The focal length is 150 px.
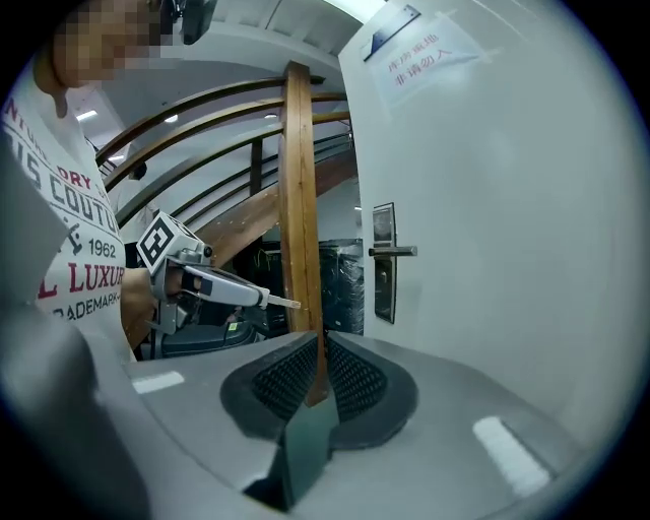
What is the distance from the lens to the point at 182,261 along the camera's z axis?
0.524 feet

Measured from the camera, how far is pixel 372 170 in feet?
1.405

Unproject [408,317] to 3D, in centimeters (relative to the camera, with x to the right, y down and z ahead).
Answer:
(22.4, 15.5, 36.2)

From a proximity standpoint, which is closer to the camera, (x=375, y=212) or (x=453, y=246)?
(x=453, y=246)

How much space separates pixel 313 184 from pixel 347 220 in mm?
2265

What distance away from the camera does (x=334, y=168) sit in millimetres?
985

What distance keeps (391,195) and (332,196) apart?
100.38 inches

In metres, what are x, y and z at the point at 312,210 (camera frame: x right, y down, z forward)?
(-0.058, -0.238, 0.740)

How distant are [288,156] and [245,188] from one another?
1.575 metres

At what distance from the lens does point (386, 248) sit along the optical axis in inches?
14.88

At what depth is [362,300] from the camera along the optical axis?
44.90 inches

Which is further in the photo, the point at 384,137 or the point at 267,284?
the point at 267,284

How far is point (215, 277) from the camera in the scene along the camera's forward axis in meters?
0.170

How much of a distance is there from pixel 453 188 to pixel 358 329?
3.836 feet

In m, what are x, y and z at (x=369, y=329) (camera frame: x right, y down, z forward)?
(0.158, 0.249, 0.500)

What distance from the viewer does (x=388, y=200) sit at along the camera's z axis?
39.5cm

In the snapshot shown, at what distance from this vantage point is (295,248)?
0.702 metres

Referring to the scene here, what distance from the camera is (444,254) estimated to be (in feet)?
0.913

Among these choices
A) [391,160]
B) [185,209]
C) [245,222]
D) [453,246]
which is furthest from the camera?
[185,209]

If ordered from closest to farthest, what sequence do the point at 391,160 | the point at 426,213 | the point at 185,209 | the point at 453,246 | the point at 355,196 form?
the point at 453,246
the point at 426,213
the point at 391,160
the point at 185,209
the point at 355,196

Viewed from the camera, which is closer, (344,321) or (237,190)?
(344,321)

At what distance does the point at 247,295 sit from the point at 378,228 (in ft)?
1.251

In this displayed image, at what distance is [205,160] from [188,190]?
1.553 meters
